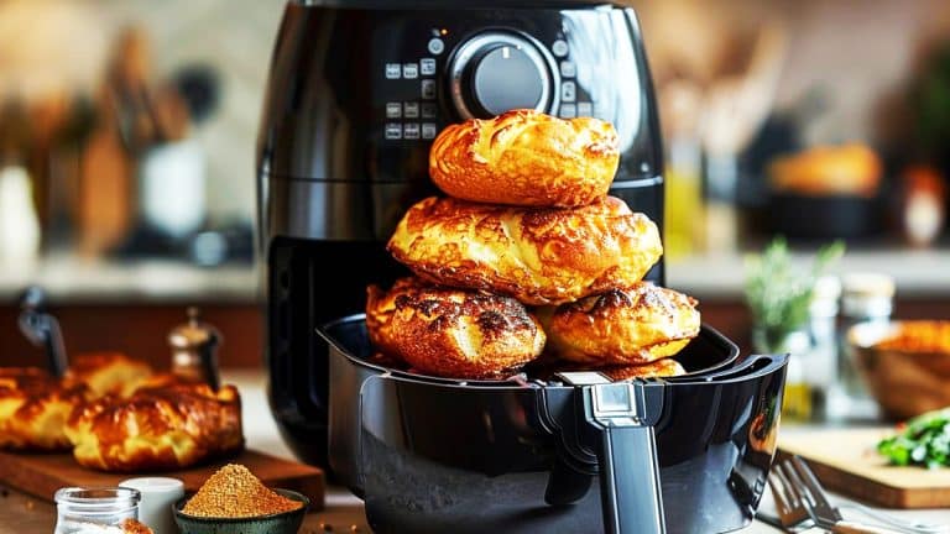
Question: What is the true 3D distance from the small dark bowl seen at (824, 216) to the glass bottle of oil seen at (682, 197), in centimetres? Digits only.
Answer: 22

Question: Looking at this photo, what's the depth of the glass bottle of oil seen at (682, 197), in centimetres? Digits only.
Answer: 340

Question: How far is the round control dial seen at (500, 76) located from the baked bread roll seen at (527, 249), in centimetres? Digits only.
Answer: 21

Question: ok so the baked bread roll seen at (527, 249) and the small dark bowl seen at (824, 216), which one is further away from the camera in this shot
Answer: small dark bowl

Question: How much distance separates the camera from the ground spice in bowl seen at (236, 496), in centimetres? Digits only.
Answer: 141

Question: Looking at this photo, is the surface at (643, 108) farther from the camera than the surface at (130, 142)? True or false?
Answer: False

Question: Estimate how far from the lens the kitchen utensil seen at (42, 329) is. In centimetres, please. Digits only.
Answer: 177

